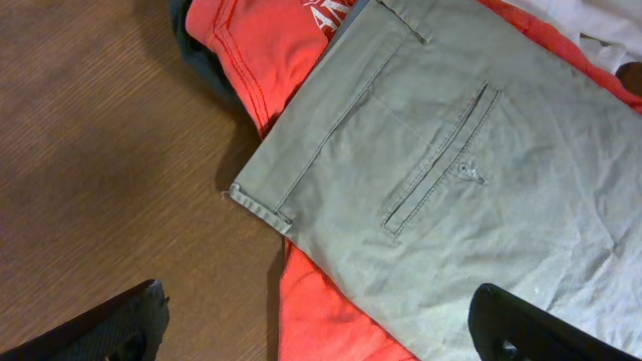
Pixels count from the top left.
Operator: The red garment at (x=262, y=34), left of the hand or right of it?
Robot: left
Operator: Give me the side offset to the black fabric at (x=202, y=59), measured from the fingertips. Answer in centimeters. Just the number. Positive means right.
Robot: -7.7
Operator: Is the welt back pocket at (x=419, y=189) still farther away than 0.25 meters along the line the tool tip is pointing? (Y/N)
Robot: N
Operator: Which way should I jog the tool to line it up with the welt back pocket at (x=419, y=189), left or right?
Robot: right
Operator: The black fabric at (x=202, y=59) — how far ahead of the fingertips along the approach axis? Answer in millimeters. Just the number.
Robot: 154
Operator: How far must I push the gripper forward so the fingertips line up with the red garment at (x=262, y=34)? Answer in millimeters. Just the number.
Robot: 161
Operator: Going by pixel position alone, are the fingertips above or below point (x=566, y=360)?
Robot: above
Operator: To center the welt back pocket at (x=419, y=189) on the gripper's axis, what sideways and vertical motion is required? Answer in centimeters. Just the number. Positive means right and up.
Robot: (7.3, -3.4)
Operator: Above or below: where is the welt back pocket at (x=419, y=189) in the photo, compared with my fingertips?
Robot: above
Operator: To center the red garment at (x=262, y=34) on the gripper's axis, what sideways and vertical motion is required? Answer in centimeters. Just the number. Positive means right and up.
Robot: (-3.8, 6.9)
